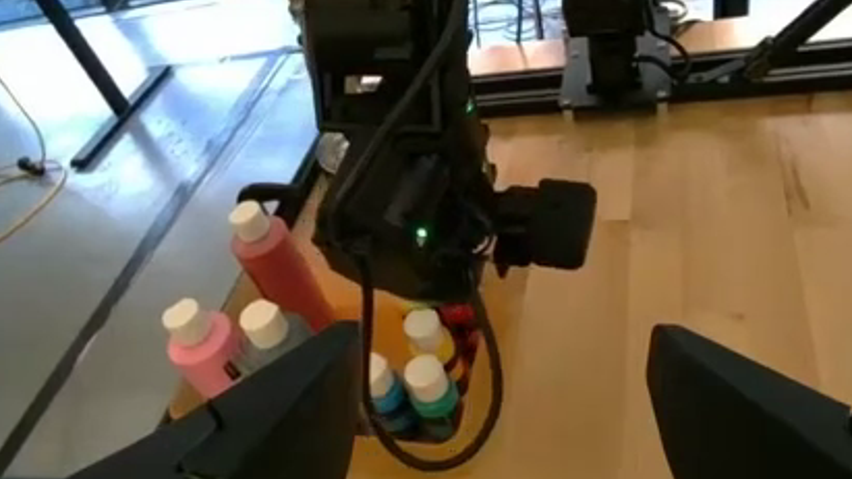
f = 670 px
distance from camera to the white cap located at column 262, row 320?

Depth: 17.9 inches.

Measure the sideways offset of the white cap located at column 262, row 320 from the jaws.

About 5.2 inches to the left.

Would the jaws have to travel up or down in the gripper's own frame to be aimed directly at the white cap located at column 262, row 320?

Go down.

